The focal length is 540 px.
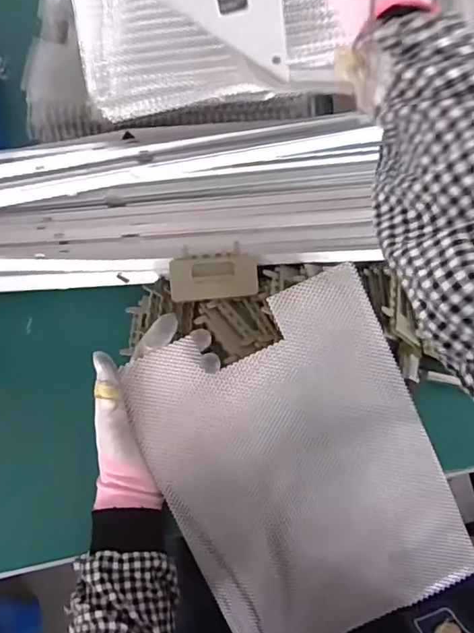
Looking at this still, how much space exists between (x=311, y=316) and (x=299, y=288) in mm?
28

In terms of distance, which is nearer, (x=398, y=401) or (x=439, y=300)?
(x=439, y=300)

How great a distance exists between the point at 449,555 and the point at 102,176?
0.51 m

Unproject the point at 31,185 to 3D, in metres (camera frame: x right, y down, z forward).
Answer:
(-0.215, -0.132, 0.574)

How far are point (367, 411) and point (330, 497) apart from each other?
8.9cm

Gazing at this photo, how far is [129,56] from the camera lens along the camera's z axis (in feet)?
1.63

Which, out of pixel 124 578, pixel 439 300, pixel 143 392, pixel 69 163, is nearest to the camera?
pixel 439 300

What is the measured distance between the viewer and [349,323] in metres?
0.51

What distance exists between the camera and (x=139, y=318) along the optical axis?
57.9 centimetres

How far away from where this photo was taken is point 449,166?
0.33 meters

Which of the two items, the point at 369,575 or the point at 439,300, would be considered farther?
the point at 369,575

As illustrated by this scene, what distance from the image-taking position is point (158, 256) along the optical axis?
547mm

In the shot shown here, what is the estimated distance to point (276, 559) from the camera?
0.47 meters

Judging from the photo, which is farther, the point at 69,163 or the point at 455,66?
the point at 69,163

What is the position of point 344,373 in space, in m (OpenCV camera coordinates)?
(0.101, 0.056, 0.505)

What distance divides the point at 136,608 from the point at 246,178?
1.395 ft

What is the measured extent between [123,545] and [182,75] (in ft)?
1.39

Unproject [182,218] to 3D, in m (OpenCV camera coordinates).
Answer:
(-0.057, -0.098, 0.570)

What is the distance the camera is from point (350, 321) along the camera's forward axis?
0.51 metres

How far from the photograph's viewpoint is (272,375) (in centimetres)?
49.7

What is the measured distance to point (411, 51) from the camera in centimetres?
37.1

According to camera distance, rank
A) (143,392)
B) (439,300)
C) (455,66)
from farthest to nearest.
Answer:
1. (143,392)
2. (455,66)
3. (439,300)

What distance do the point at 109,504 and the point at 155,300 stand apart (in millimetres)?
214
